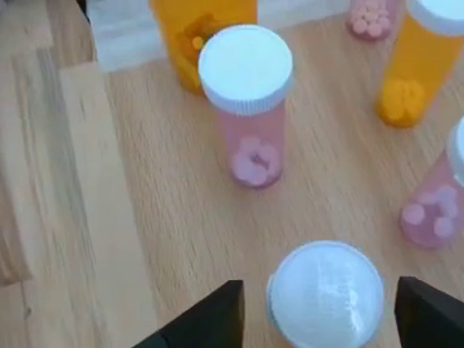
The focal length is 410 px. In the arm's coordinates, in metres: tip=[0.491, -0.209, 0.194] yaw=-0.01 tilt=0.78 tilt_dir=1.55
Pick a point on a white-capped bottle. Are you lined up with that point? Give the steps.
White-capped bottle: pixel (325, 298)
Spot straight below the gripper: (323, 295)
Offset right in the picture ≈ -0.002 m
Offset up in the picture ≈ -0.005 m
Picture right, in the arm's axes = (cos(yaw), sin(yaw)) = (cos(-0.01), sin(-0.01)) = (1.000, -0.010)
Picture up, in the arm's axes = (-sin(yaw), cos(yaw)) = (0.010, 1.000)
Move = offset right × picture right + offset up × picture up = -0.002 × (1.000, -0.010) + (-0.005) × (0.010, 1.000) = (-0.002, -0.005) m
Goal = tip + move = (0.491, -0.209) + (-0.002, -0.005) = (0.489, -0.214) m
Length of the move = √((-0.002)² + (-0.005)²) = 0.005 m
Lined up (within 0.02 m)? 0.005 < 0.02, so yes
